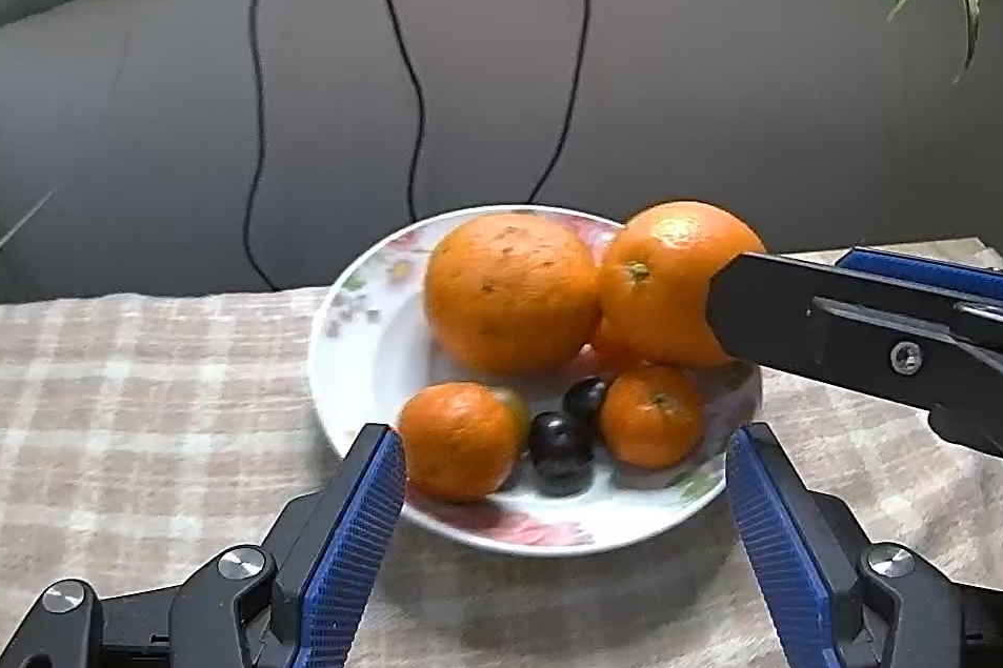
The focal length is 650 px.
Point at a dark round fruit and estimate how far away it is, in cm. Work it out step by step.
Position in the image: (558, 444)
Edges: (560, 412), (560, 486)
Apparent size = 486 − 412 = 74 px
Actual size ≈ 2.8 cm
Distance from the camera = focal length × actual size / apparent size = 650 × 2.8 / 74 = 24.6 cm
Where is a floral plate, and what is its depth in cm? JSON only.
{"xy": [377, 355], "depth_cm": 25.1}
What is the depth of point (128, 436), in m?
0.217
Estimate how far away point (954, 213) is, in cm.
57.5
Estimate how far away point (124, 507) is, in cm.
19.4
